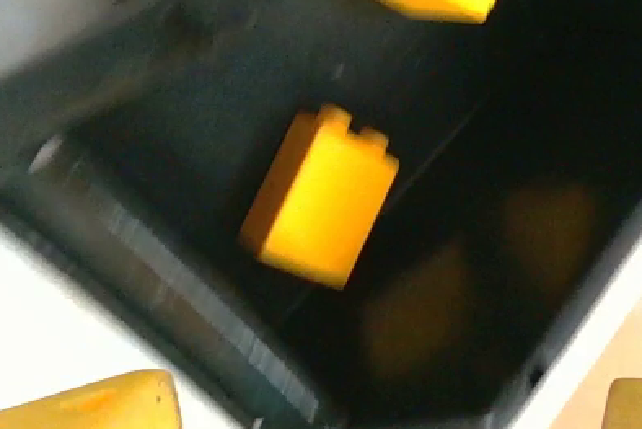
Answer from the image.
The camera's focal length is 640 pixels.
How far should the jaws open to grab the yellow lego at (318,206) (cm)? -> Roughly 3.4 centimeters.
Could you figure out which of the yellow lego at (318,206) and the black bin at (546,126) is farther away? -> I think the black bin.
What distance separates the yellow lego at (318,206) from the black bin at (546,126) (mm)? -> Just about 80 millimeters.
